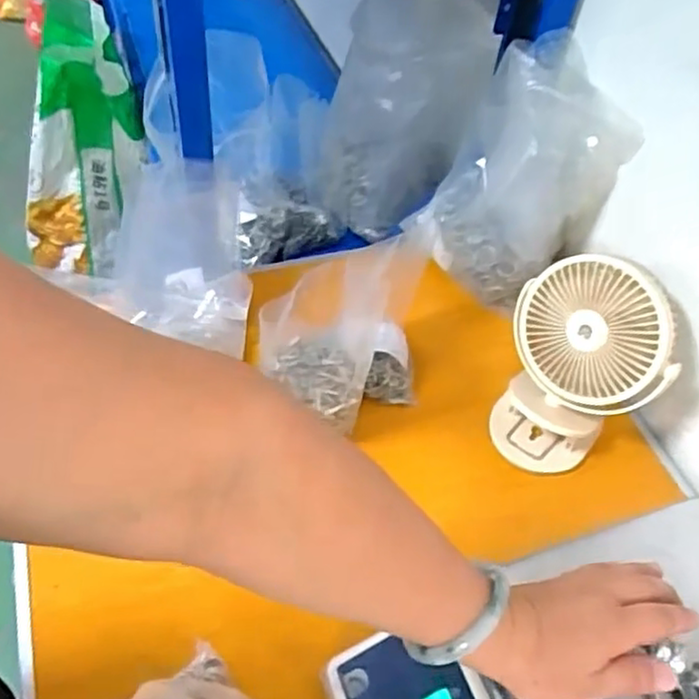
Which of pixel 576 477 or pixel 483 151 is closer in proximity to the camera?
pixel 576 477

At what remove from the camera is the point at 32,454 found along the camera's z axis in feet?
0.63

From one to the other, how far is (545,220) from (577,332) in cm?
16.5

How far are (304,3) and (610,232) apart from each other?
0.85 metres

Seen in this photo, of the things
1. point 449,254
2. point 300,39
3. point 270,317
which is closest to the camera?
point 270,317

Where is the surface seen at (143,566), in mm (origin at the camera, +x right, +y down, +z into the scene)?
(-169, 178, 552)

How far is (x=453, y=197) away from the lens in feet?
2.48

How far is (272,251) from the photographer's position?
3.247 ft

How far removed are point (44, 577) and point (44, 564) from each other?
1.2 cm

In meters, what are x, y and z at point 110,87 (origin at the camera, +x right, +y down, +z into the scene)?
(-0.425, -0.465, 1.193)

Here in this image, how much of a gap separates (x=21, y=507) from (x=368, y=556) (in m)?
0.15

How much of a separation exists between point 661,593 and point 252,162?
702 millimetres

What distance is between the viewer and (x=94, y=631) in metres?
0.54

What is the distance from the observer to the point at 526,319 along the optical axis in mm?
642

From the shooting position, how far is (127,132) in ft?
4.10

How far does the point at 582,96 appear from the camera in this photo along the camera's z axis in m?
0.67

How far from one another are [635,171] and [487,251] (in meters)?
0.17

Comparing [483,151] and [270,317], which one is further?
[483,151]

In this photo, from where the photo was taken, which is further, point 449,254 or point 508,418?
point 449,254

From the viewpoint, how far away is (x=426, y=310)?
2.526 feet

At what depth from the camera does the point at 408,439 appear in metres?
0.66

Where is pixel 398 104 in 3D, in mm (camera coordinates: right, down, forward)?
(63, -320, 877)

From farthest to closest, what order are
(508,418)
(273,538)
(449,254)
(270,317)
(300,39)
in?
(300,39) > (449,254) > (508,418) > (270,317) > (273,538)
